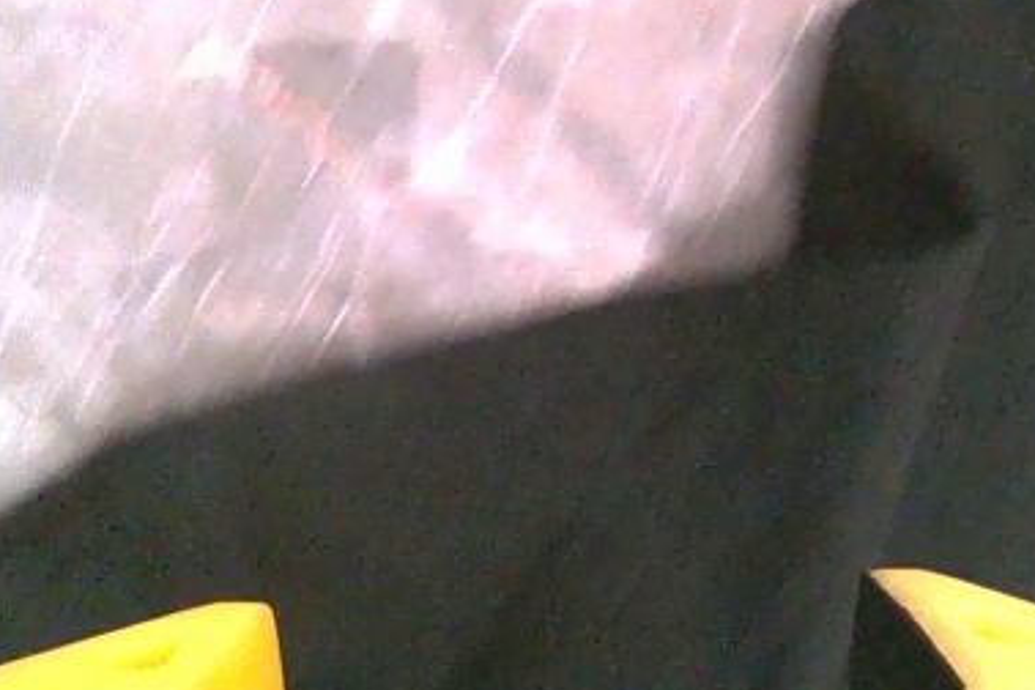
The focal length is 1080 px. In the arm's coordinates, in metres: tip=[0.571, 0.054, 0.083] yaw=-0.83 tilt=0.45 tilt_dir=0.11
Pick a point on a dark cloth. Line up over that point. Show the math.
Dark cloth: pixel (554, 554)
Where the gripper would land: (448, 433)
Offset right in the picture ≈ 0.016 m
Offset up in the picture ≈ -0.020 m
Picture right, in the arm's axes = (cos(yaw), sin(yaw)) = (cos(-0.83), sin(-0.83)) = (0.675, -0.738)
Picture up, in the arm's axes = (-sin(yaw), cos(yaw)) = (0.738, 0.675)
Move = offset right × picture right + offset up × picture up = 0.016 × (0.675, -0.738) + (-0.020) × (0.738, 0.675) = (-0.004, -0.025) m
New position = tip + move = (0.571, 0.054) + (-0.004, -0.025) = (0.567, 0.029) m
Distance to move = √((-0.004)² + (-0.025)²) = 0.025 m
Lined up before the move (within 0.02 m)? 0.025 ≥ 0.02, so no
